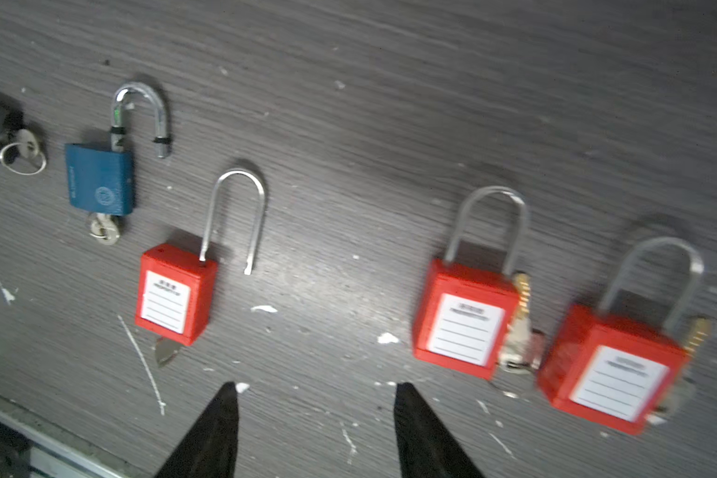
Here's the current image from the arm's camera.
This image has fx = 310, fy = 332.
To slide the red padlock @ (610, 368) until it touches the bare shackle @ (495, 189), which way, right or left, must the red padlock @ (610, 368) be pushed as seen in the image?

left

Turn this picture upside down. Is the blue padlock @ (98, 168) then on the right or left of the bare shackle?

right

With y pointing up, when moving the mouse from the red padlock @ (610, 368) to the bare shackle, is the vertical offset negative or positive?

positive

Trimming one side off the image so that the blue padlock @ (98, 168) stays in, which side goes, the right or left?

right

Gripper's trailing side when heading for the red padlock @ (610, 368), camera view: left or right?

left

